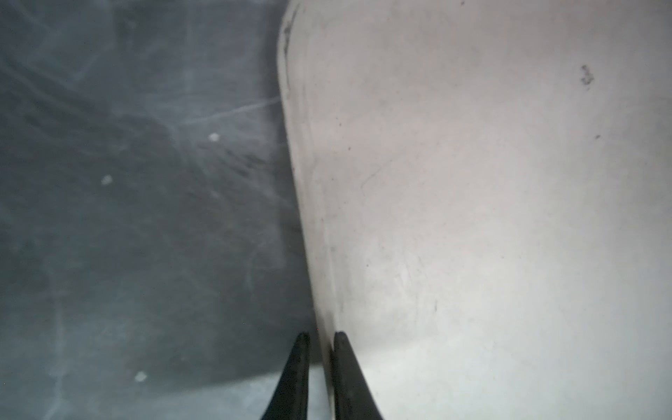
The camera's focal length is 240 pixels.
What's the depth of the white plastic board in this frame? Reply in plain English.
About 9.7 cm from the camera.

